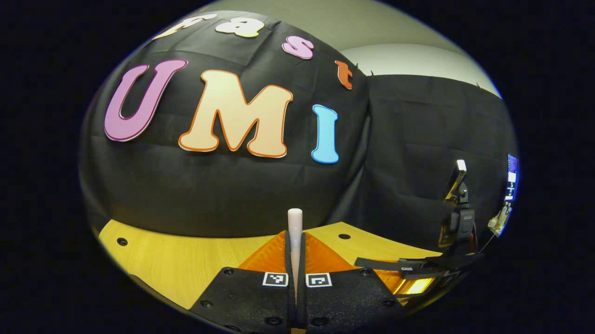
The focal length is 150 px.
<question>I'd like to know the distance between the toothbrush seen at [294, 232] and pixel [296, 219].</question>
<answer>around 1.4 cm</answer>
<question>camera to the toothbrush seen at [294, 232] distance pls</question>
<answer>around 12.3 cm</answer>
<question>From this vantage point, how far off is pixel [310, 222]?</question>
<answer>around 62.1 cm</answer>
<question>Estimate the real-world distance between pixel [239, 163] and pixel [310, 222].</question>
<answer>around 41.9 cm</answer>
